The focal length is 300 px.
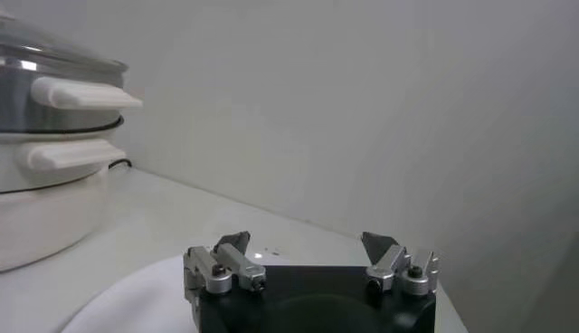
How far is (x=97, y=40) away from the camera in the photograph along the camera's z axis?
0.61 meters

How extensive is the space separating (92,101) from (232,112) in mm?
329

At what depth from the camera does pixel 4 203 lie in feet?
0.88

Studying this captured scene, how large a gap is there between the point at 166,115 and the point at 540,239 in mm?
755

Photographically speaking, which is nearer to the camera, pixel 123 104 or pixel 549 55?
pixel 123 104

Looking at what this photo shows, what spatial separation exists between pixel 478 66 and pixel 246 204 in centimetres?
48.9

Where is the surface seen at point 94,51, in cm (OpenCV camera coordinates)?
(-41.6, -24.5, 61.6)

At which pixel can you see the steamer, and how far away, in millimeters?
(45,90), 251 millimeters

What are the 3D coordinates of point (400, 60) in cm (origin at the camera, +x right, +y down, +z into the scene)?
(18.7, -18.7, 51.3)

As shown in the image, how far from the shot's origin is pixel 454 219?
554 millimetres

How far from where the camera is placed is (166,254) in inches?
15.22

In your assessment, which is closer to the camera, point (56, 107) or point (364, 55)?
point (56, 107)

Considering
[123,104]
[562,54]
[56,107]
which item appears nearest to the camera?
[56,107]

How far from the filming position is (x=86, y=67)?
0.29m

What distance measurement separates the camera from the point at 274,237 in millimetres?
508

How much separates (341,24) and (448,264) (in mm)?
495

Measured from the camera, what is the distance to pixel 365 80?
0.53 metres

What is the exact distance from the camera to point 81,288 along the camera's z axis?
0.986ft
